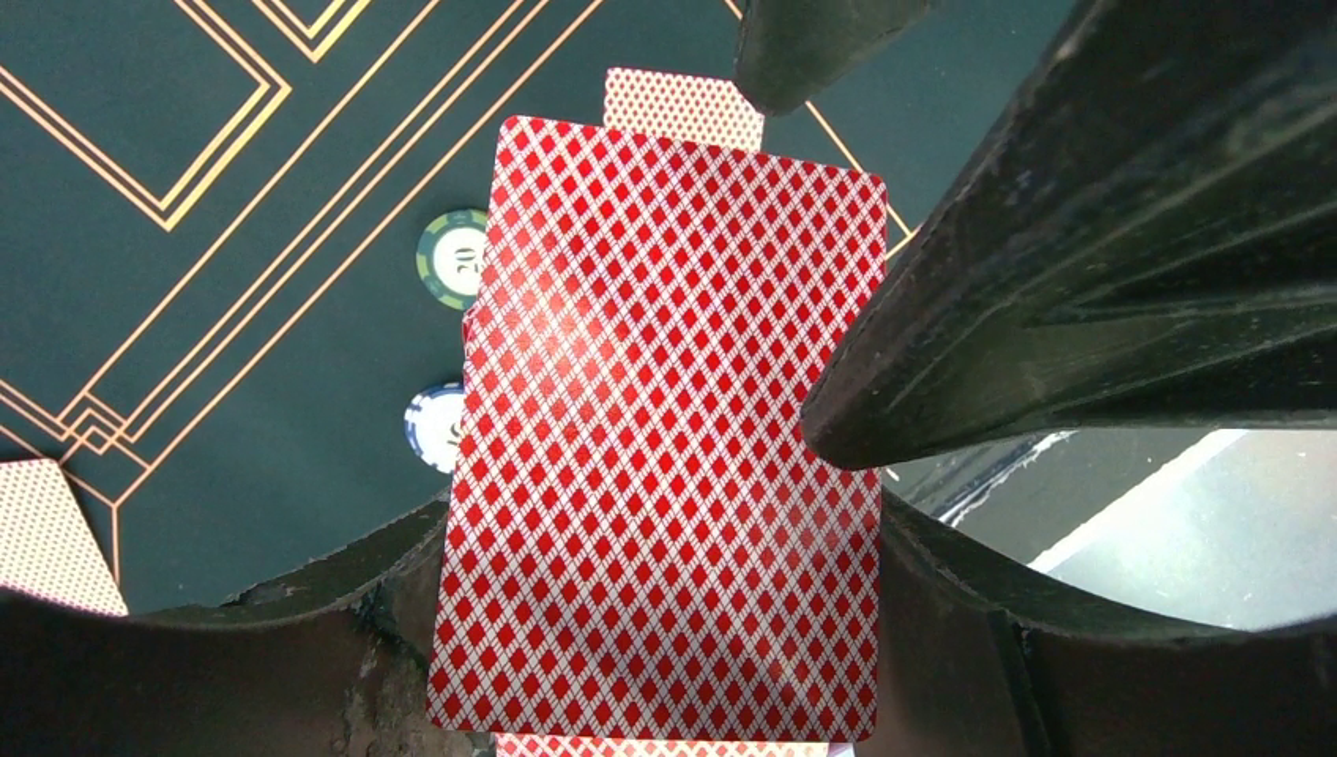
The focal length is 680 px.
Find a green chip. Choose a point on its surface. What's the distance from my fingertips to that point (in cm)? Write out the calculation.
Where the fingertips would meet: at (674, 464), depth: about 14.9 cm
Green chip: at (453, 245), depth: about 27.1 cm
Forward = object depth - fingertip depth = 27.1 - 14.9 = 12.2 cm
Right of the fingertips: about -8.9 cm
Down from the fingertips: about -7.3 cm
Straight-line distance = sqrt(forward^2 + right^2 + down^2) = sqrt(12.2^2 + (-8.9)^2 + (-7.3)^2) = 16.8 cm
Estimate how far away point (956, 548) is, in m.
0.094
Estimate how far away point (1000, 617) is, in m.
0.069
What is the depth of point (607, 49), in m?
0.258
